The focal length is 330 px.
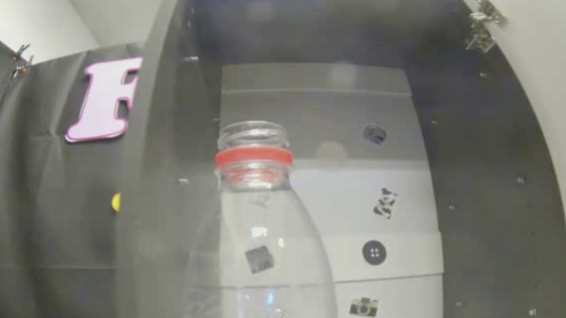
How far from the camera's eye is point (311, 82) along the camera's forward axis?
63.2 cm

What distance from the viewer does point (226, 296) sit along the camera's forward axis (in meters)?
0.09

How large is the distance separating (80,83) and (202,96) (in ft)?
2.37

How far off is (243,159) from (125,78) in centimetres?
94.4

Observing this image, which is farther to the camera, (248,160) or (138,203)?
(138,203)

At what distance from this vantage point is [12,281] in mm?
498

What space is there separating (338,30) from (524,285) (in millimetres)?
519

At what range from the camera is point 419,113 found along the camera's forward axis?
0.58m

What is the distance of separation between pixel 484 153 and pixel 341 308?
333 millimetres

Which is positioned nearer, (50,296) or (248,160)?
(248,160)

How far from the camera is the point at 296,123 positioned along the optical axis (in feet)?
1.91

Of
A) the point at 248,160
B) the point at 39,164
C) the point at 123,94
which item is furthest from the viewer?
the point at 123,94

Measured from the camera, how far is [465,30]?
0.39 metres

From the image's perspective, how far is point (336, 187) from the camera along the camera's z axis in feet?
1.70

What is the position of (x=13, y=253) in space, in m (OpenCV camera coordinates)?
(-0.660, 0.209, 0.536)

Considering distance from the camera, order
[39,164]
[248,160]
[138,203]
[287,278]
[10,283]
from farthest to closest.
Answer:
[39,164] > [10,283] > [138,203] > [248,160] > [287,278]

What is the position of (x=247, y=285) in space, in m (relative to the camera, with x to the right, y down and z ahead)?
(-0.011, 0.044, 0.091)

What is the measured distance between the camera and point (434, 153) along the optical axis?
0.53 meters

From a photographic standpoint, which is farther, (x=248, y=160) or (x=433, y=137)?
(x=433, y=137)

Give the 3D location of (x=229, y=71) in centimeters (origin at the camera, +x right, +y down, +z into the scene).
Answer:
(-10.7, -21.2, 63.9)

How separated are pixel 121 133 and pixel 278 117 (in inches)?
17.69

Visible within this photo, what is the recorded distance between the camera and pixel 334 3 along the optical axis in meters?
0.44

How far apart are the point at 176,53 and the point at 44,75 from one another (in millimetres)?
969
